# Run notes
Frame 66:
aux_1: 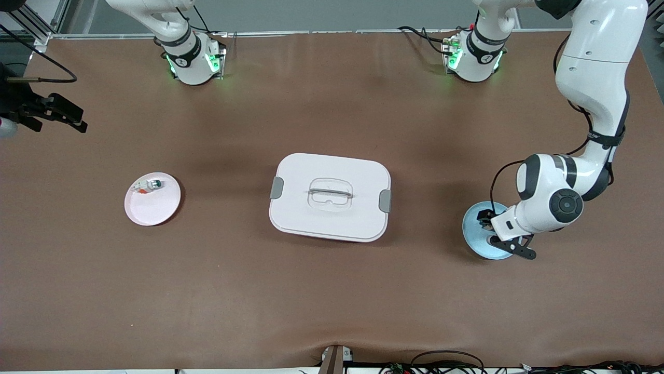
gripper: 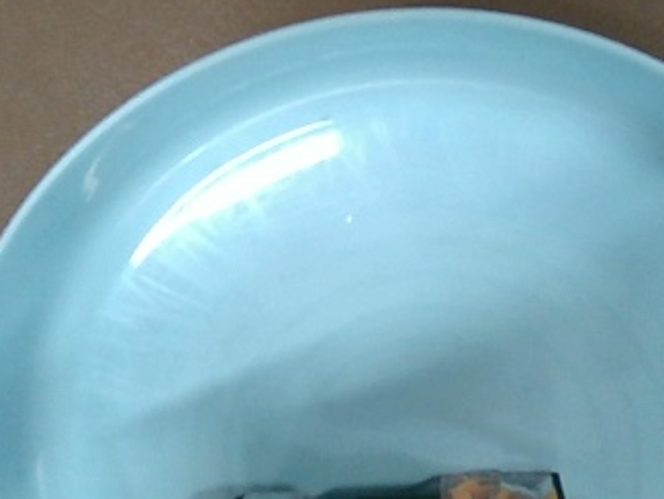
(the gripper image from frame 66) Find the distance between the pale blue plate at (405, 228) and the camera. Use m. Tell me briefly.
Around 0.149 m.
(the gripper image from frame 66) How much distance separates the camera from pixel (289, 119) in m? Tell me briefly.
Maybe 0.145 m.
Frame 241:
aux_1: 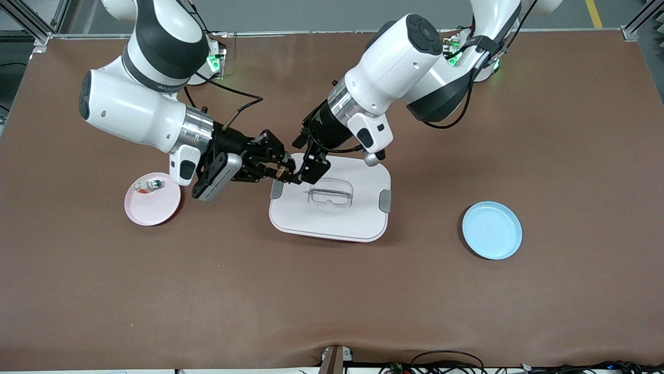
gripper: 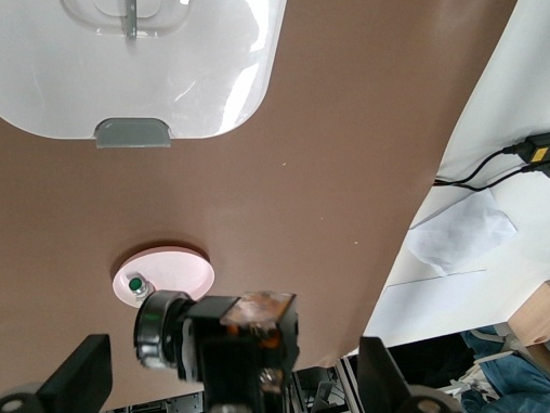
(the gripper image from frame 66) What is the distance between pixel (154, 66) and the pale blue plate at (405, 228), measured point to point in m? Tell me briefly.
Looks like 0.057 m.
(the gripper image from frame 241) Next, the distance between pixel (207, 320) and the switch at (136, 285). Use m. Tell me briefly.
0.524 m
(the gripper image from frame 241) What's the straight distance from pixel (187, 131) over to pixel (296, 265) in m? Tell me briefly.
Somewhere around 0.535 m.
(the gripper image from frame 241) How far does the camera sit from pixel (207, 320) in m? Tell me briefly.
Roughly 0.282 m.
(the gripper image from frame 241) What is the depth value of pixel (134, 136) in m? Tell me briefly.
Close to 0.366 m.
